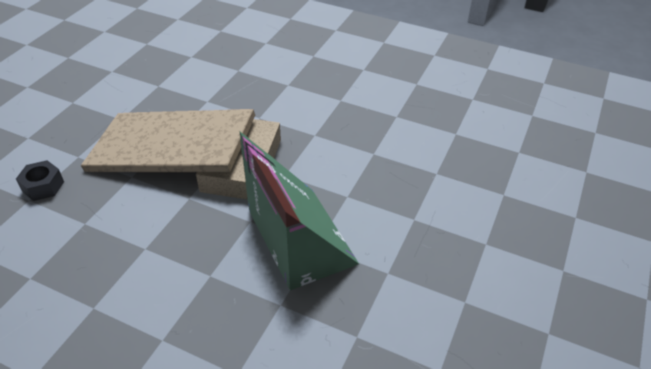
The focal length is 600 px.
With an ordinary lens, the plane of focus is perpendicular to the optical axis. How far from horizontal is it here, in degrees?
45
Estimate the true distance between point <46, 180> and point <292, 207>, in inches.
5.8
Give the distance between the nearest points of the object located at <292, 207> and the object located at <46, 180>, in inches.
4.2
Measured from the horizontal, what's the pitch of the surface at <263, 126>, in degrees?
0
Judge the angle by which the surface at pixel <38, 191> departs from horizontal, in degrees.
90
